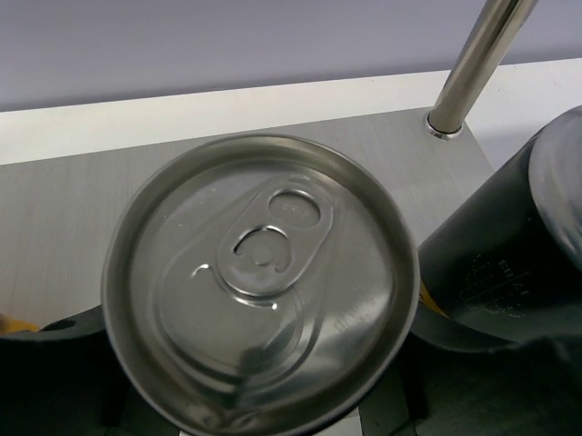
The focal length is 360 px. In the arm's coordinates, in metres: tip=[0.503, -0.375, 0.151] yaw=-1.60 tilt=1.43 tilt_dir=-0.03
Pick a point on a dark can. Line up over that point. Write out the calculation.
Dark can: at (502, 262)
Going straight down, the gripper lands at: (275, 262)
Error right in the picture ≈ 0.055 m
Error up in the picture ≈ -0.025 m
Picture right, in the arm's axes = (cos(yaw), sin(yaw)) = (cos(-1.60), sin(-1.60)) = (-0.029, -1.000)
Picture up, in the arm's axes = (-sin(yaw), cos(yaw)) = (1.000, -0.029)
Move = error right · picture right + error up · picture up = 0.055 · (-0.029, -1.000) + (-0.025) · (1.000, -0.029) = (-0.027, -0.054) m
New position = tip + move = (0.503, -0.375) + (-0.027, -0.054) = (0.476, -0.429) m
Length of the move = √((-0.027)² + (-0.054)²) = 0.060 m
Already lined up (within 0.02 m)? 0.060 ≥ 0.02, so no
